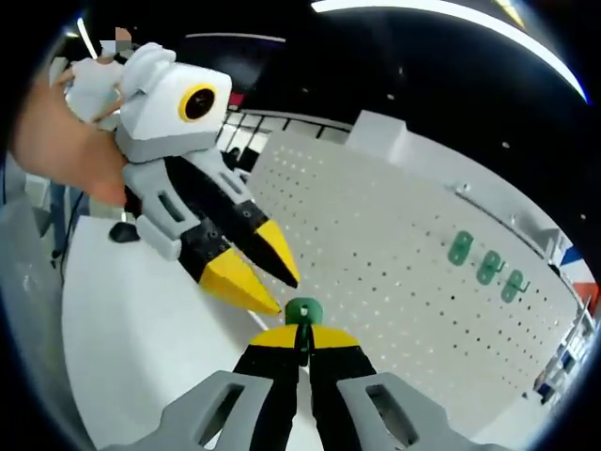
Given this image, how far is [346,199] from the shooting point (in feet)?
0.963

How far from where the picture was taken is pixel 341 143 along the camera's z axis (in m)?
3.452

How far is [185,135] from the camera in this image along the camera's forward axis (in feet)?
0.339

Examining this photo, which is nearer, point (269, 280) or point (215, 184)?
point (215, 184)

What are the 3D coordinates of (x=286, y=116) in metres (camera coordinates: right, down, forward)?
(-0.402, -2.803, 4.234)

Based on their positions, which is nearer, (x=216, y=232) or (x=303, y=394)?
(x=216, y=232)

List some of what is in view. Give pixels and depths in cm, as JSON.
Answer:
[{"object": "small green hook", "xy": [302, 311], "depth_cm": 11.8}]

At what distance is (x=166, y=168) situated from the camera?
0.370 ft

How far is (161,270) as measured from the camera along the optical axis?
350 mm

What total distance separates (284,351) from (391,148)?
2826 millimetres

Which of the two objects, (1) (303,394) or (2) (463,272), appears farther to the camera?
(1) (303,394)

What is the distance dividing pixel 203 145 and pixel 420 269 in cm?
27.3

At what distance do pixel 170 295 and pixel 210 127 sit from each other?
0.332 m

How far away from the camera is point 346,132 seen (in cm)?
341.8

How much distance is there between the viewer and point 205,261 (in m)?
0.089

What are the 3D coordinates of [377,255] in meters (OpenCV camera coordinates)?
(0.102, 0.032, 0.260)

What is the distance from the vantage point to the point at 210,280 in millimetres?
92

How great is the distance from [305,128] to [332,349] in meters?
4.523
